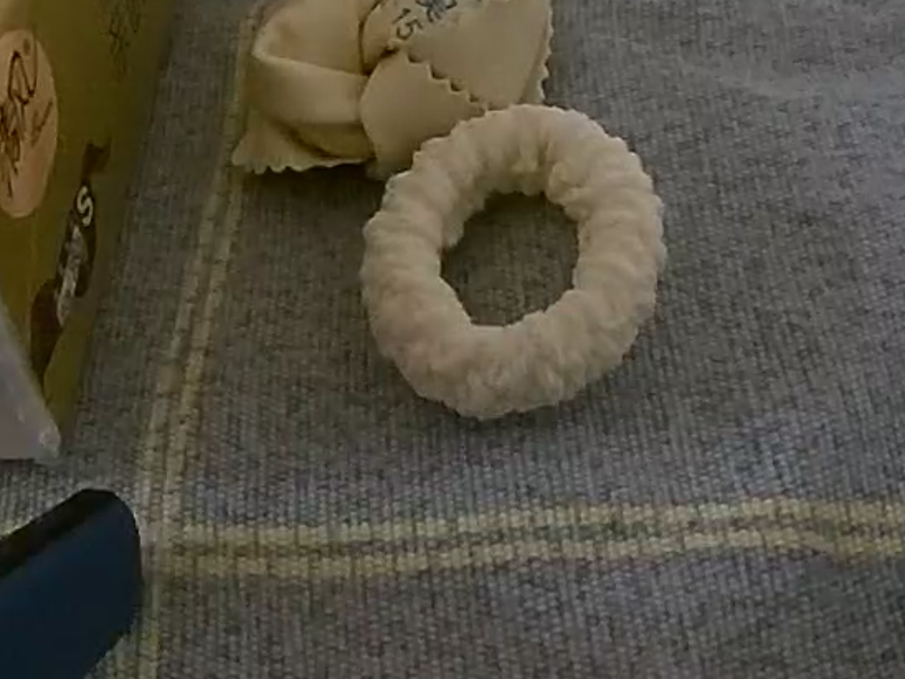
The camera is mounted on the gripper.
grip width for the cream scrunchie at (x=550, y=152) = 1.7 inches.
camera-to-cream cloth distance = 7.1 inches.
